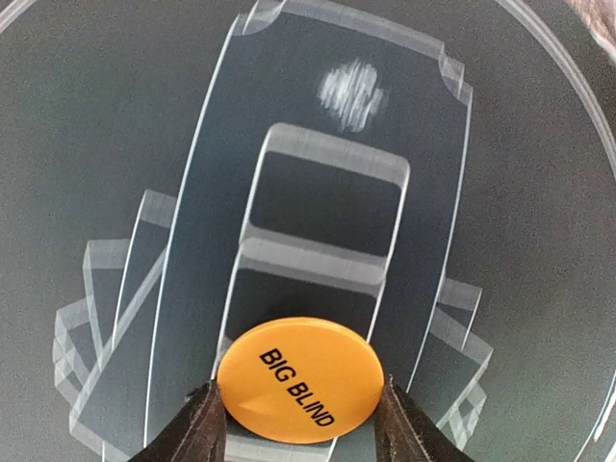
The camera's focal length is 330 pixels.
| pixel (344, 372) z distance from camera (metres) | 0.086 |
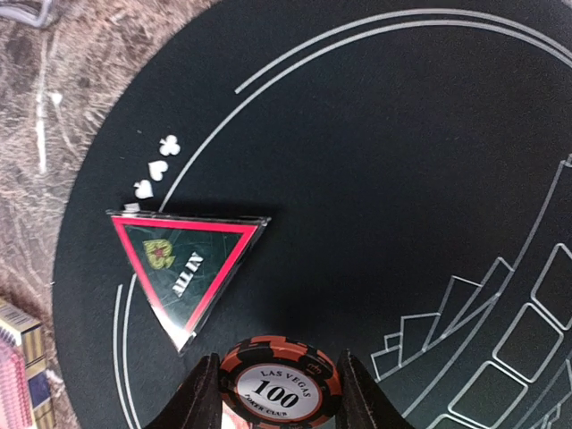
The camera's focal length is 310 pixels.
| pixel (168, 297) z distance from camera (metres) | 0.114 |
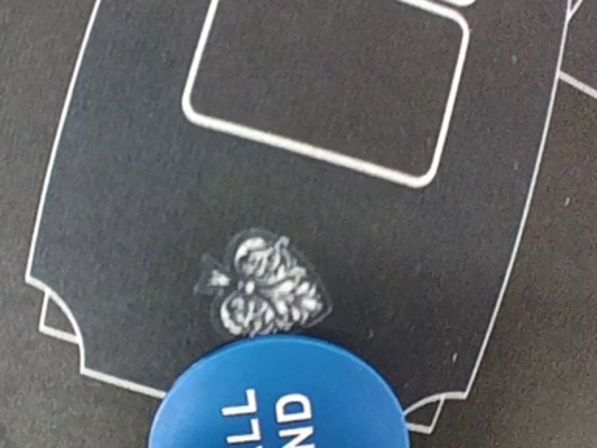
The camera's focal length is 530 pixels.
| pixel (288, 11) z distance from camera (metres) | 0.089 |
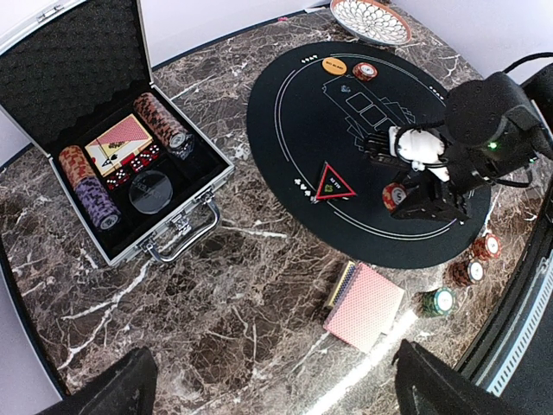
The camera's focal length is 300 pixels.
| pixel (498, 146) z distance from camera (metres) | 0.182 |
